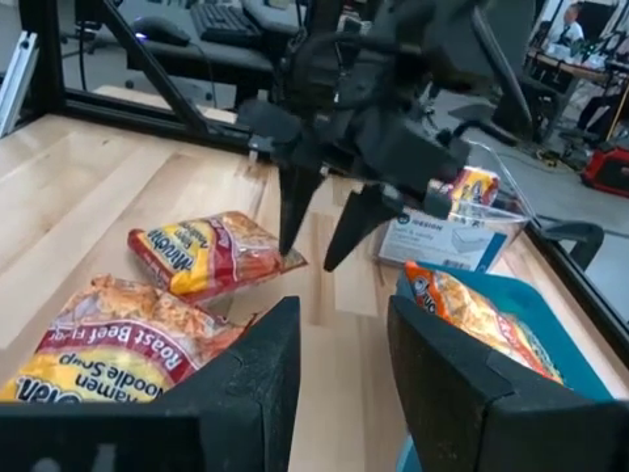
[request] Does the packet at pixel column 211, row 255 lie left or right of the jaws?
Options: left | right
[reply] left
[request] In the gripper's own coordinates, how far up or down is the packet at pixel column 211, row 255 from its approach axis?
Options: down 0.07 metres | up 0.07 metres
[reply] down 0.07 metres
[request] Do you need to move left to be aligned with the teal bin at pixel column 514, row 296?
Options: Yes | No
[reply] No
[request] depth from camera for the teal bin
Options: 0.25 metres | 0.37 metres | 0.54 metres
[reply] 0.37 metres
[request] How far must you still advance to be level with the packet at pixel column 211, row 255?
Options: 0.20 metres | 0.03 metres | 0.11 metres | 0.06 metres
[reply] 0.20 metres
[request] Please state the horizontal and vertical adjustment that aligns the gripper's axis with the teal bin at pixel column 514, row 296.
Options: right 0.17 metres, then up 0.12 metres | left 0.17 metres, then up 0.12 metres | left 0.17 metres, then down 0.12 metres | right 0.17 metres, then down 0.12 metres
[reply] right 0.17 metres, then down 0.12 metres
